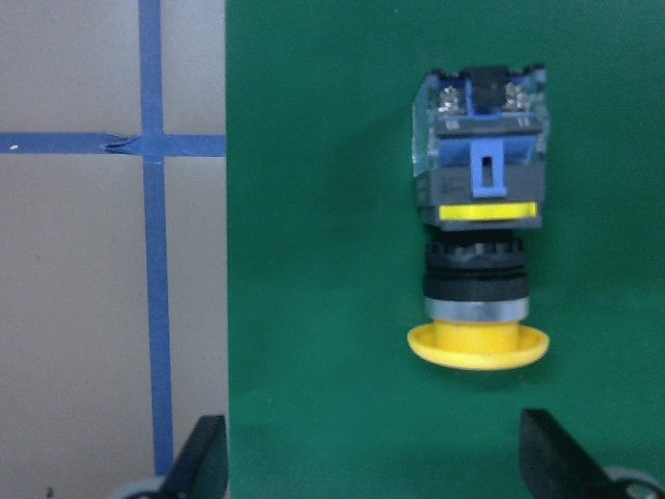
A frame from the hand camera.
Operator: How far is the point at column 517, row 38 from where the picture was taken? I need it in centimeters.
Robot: The depth is 14.4 centimeters.
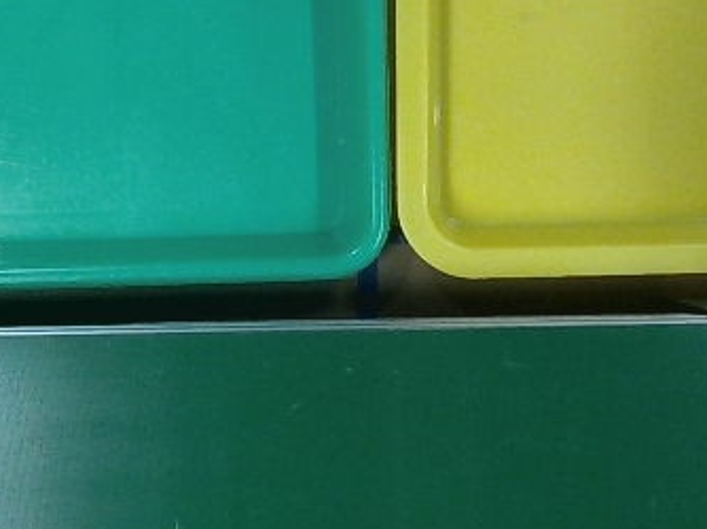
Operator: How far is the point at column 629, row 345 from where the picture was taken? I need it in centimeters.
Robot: The depth is 42.9 centimeters.
